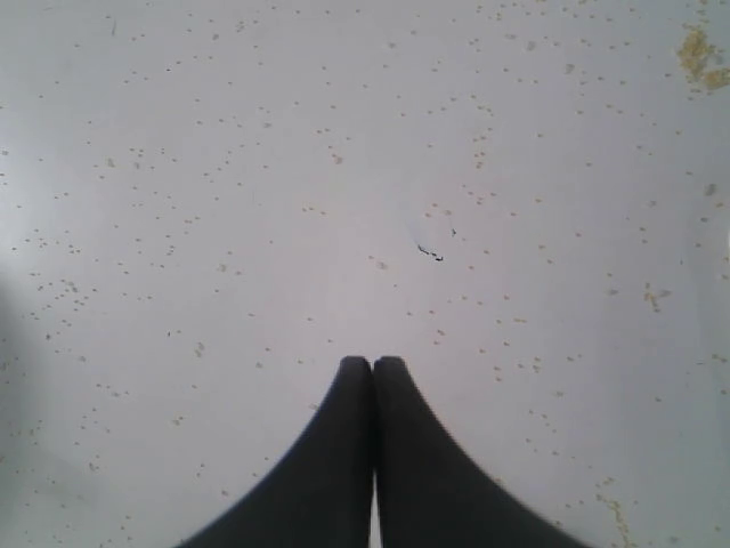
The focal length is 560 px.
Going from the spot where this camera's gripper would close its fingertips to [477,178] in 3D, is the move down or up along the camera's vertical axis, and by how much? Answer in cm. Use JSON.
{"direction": "up", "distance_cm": 6.8}

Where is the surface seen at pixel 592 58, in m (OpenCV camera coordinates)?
(0.113, -0.094, 0.280)

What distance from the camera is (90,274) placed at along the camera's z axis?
0.36 m

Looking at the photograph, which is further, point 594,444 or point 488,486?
point 594,444

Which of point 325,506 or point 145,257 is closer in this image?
point 325,506

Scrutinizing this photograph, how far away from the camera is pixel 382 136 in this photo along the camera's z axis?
310mm

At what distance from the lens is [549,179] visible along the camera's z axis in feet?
0.92

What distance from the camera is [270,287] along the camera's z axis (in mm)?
323

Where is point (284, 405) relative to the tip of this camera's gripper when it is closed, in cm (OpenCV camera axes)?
(-4.5, 5.5, 19.4)

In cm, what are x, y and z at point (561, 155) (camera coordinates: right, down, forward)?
(9.9, -4.6, 28.0)

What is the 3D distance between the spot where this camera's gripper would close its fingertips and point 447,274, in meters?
0.18

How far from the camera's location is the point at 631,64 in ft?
0.90

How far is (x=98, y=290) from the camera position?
360 mm

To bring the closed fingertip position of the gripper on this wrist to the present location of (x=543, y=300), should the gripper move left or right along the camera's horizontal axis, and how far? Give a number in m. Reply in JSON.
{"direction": "right", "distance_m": 0.087}

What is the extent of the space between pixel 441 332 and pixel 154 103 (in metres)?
0.23

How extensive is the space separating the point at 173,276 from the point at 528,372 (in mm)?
212

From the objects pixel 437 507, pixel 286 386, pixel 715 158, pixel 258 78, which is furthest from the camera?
pixel 258 78

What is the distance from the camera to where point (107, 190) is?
366 millimetres

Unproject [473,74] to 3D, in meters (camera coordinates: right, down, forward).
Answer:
(0.059, -0.092, 0.298)

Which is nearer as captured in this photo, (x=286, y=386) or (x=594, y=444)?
(x=594, y=444)

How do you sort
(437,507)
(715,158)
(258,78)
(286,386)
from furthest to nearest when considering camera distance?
(258,78)
(286,386)
(715,158)
(437,507)

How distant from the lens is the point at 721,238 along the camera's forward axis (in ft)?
0.84

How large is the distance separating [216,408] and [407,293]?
0.13 metres

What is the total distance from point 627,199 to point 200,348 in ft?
0.81

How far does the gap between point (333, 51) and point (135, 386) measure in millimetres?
233

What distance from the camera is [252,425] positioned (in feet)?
1.04

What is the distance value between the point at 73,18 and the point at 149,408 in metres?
0.27
